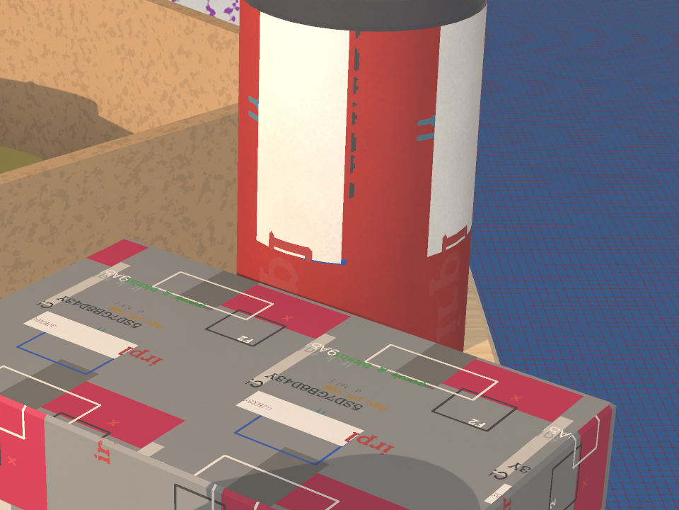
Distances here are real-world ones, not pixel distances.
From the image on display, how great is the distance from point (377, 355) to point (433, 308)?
0.159ft

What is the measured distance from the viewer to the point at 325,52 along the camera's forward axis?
0.381 m

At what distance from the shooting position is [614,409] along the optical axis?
0.352 metres

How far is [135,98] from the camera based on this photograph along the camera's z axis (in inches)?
23.08

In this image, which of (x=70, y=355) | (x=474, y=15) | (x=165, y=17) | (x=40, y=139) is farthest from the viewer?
(x=40, y=139)

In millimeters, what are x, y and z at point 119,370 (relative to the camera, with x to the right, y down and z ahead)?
(-42, 22, 357)

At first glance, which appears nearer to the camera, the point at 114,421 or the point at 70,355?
the point at 114,421

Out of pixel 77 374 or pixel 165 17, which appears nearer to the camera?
pixel 77 374

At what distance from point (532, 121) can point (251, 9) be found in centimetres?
250.1

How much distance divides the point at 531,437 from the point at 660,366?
6.077ft

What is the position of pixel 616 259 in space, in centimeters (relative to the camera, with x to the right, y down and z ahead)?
(35.8, 0.6, 242.1)

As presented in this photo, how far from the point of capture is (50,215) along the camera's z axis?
1.477 ft

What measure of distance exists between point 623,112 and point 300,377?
2.612 meters

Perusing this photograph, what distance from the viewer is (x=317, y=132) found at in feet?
1.276

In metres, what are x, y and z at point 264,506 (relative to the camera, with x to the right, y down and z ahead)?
(-0.013, 0.042, 0.316)

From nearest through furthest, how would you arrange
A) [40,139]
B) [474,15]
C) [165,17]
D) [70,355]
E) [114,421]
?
[114,421] → [70,355] → [474,15] → [165,17] → [40,139]

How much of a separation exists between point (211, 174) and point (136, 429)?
15.6cm

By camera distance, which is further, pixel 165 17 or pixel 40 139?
pixel 40 139

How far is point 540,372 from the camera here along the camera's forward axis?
2136 millimetres

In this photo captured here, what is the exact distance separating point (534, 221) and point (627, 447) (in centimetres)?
59.0

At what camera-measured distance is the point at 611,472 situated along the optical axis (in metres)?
1.944

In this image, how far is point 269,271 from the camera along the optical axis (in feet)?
1.342

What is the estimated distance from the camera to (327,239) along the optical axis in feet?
1.307
